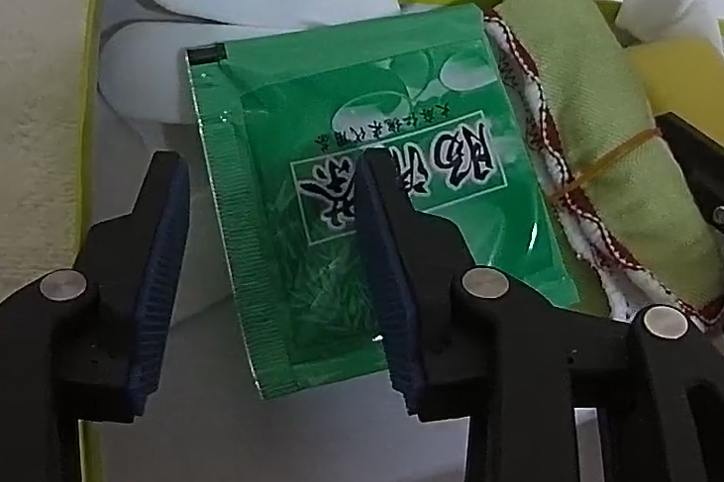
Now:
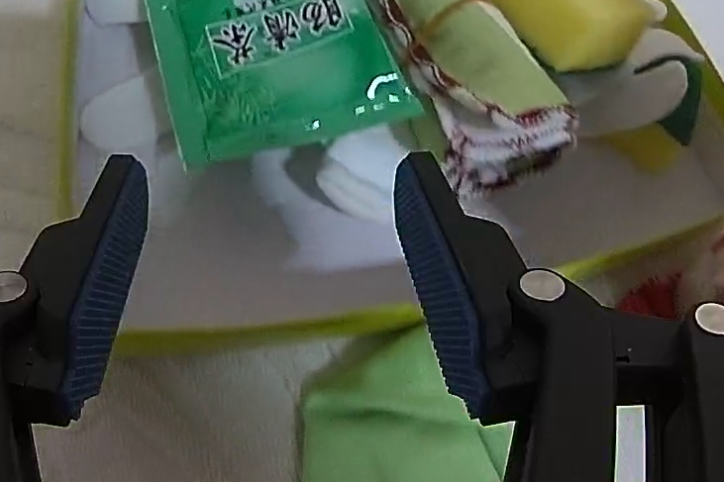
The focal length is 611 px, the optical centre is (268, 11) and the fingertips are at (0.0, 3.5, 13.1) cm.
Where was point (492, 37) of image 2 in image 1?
[675, 191]
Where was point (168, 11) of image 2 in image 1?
[231, 125]
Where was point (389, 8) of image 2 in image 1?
[545, 129]
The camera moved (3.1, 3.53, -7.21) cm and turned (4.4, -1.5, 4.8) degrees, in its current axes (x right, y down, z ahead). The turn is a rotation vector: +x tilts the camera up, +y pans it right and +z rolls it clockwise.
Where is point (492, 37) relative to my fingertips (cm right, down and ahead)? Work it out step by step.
Same point in image 1: (675, 191)
Lens distortion: too large to triangulate
Depth by eye ~ 18.3 cm
Right of the camera ~ 7.0 cm
Down from the camera ~ 0.8 cm
Offset = (right, down, depth) - fingertips = (7.0, 0.8, 18.3) - (0.0, 3.5, 13.1) = (7.0, -2.7, 5.2) cm
Between the fingers? no
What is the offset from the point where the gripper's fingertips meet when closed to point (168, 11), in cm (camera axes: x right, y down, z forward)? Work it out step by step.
Same point in image 1: (231, 125)
Lens distortion: small
Corrected for the turn = (231, 125) rotated by (-4.4, 1.5, -4.8) degrees = (258, 176)
Disparity in y = 176 - 11 = 165 px
Pixels from centre = 176 - 11 = 165 px
Depth = (focal length * move down - pixels from centre * move ahead) / disparity = (611 * 3.53 - 165 * (-7.21)) / 165 = (2156.83 - (-1189.65)) / 165 = 3346.48 / 165 = 20.3 cm
Right of the camera = (x - centre x) * depth / focal length = (168 - 268) * 20.3 / 611 = -3.3 cm
Down from the camera = (y - centre y) * depth / focal length = (11 - 11) * 20.3 / 611 = 0.0 cm
Offset = (right, down, depth) - fingertips = (-3.3, 0.0, 20.3) - (0.0, 3.5, 13.1) = (-3.3, -3.5, 7.2) cm
Between the fingers? no
